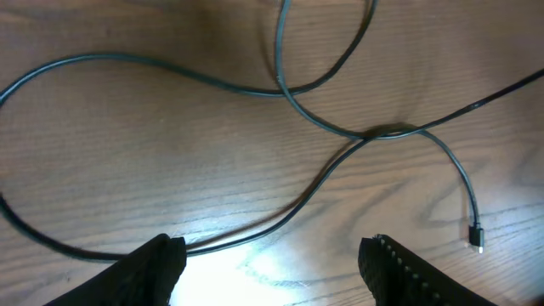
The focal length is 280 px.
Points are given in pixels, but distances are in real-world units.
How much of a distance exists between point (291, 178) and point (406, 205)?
0.13m

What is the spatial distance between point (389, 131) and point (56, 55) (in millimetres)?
287

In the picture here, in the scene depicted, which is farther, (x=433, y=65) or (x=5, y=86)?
(x=433, y=65)

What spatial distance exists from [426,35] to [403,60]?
4.0cm

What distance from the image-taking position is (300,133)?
0.25 metres

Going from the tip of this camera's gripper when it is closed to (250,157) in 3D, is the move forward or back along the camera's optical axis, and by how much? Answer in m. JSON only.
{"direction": "forward", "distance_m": 0.143}

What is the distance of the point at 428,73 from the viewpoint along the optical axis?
0.29 m

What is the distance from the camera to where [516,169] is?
1.067ft

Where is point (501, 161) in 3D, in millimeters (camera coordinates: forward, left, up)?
(319, -266, -10)

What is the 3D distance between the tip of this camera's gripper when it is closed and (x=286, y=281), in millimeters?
176

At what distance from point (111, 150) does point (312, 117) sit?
166 millimetres

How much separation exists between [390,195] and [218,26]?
22.6 cm

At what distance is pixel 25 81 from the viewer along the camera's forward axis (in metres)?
0.19

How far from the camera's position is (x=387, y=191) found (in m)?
0.28

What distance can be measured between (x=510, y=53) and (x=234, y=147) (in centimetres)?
33.7

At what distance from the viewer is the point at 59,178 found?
0.652 feet

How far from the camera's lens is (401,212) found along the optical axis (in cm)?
28.3

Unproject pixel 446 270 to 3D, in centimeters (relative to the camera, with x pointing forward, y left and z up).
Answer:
(30.1, -19.0, -12.9)

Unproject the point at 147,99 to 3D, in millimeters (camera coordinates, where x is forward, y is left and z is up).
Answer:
(214, 98, 42)

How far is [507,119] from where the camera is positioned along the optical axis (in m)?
0.32

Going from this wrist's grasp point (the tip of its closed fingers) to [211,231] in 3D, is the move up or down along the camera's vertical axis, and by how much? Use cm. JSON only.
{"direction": "down", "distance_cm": 3.1}

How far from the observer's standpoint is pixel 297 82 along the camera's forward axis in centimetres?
24.7

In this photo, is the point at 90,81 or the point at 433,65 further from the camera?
the point at 433,65

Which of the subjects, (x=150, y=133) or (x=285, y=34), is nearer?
(x=150, y=133)

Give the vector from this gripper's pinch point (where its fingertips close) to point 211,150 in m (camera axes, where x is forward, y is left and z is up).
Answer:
(0.133, 0.051, 0.037)
